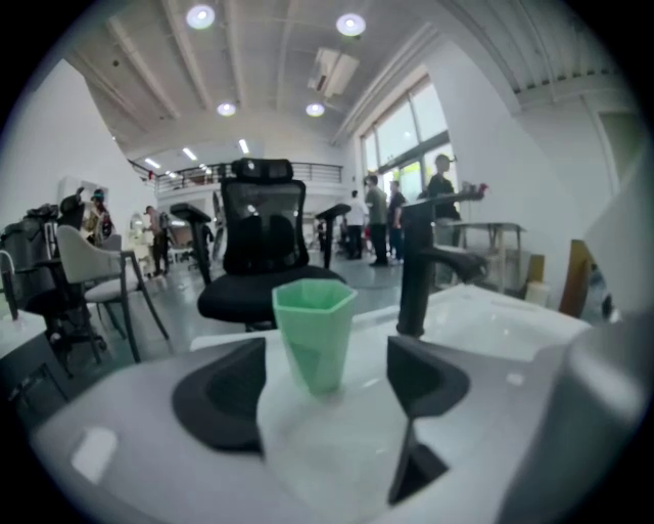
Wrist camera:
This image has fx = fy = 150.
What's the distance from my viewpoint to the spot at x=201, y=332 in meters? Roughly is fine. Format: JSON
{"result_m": 1.1}
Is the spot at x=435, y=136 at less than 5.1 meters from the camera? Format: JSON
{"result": true}
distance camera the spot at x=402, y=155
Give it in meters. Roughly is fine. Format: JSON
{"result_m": 3.2}
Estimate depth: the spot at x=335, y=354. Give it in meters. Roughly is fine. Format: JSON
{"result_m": 0.1}
